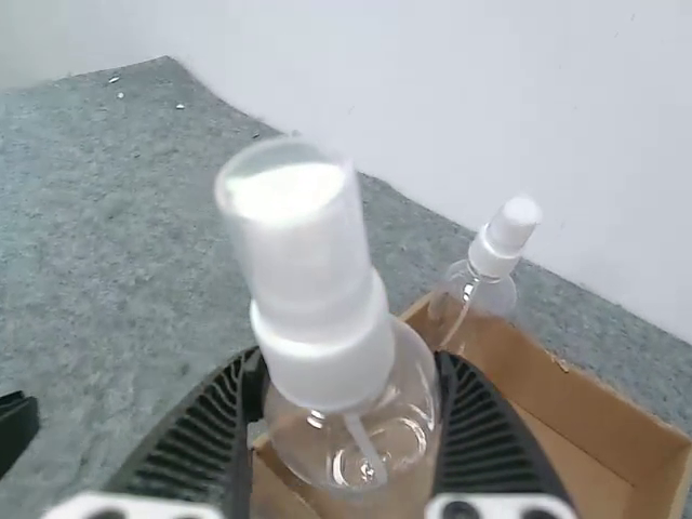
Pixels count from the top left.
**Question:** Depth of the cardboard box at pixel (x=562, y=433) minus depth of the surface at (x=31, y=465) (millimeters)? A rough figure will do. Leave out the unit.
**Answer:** 59

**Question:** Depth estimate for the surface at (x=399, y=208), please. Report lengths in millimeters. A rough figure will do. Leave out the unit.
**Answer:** 459

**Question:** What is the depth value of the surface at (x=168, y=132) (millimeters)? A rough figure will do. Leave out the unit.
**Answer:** 494

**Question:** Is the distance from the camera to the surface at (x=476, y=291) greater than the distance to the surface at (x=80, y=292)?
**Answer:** No.

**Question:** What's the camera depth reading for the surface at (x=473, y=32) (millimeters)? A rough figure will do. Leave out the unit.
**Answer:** 383

